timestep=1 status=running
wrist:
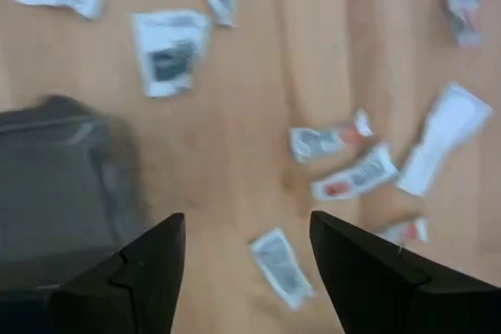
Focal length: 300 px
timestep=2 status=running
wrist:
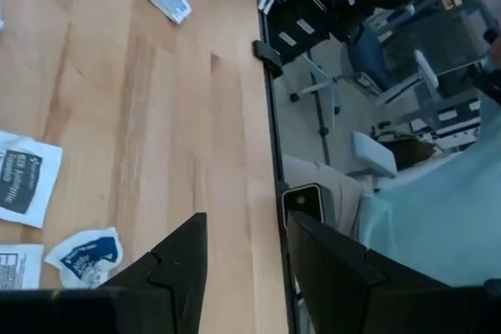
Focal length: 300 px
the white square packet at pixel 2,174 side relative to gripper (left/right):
left
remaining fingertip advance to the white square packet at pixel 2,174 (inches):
2.2
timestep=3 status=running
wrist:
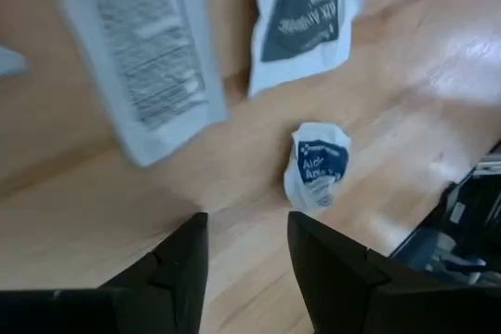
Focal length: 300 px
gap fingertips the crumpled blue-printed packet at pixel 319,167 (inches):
1.7
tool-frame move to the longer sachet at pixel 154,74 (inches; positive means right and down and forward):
(-1.0, -2.0, -0.7)
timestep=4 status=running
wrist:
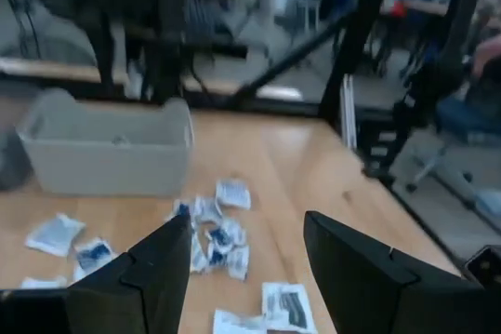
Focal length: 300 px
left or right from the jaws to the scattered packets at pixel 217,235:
left
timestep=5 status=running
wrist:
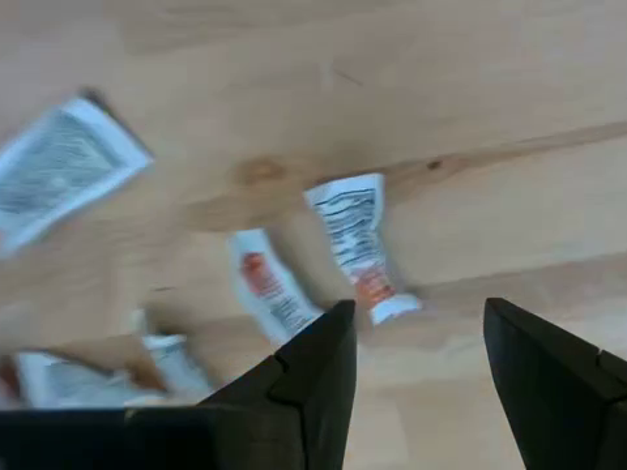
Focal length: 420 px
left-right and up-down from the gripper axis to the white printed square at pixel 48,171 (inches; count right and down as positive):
(-4.5, -1.2)
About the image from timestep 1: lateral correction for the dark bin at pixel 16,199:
left
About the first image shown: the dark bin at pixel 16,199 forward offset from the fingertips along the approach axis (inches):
3.9
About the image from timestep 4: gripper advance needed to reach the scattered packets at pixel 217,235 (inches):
8.1
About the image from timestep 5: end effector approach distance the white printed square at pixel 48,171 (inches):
1.4
